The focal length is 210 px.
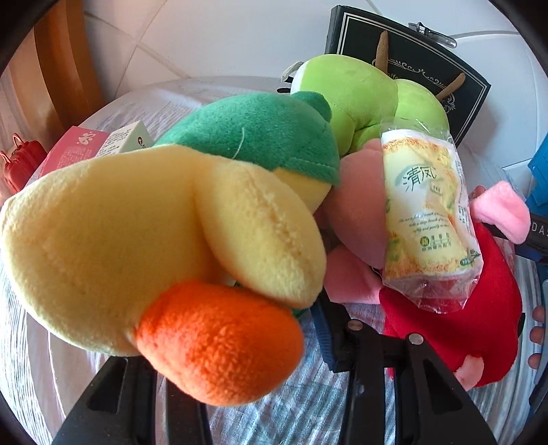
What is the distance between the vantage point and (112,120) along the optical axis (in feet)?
0.830

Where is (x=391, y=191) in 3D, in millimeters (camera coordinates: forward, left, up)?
(90, -57, 18)

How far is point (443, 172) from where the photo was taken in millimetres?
75

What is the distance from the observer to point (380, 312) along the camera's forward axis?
128mm

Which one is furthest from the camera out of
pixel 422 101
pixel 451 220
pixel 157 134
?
pixel 157 134

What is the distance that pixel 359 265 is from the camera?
0.135 meters

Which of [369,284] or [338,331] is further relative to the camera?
[369,284]

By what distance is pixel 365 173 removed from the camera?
101mm

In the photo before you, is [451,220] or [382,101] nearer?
[451,220]

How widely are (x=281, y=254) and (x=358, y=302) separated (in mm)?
105

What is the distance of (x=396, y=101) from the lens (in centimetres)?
16.6

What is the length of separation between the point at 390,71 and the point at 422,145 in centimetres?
24.3

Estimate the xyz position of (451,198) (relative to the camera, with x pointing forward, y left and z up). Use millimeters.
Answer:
(73, -85, 15)

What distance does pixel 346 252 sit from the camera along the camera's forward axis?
0.141 meters

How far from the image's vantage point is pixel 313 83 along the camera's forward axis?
0.542 ft

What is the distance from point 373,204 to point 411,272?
4.0 cm

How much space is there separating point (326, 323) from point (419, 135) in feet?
0.334
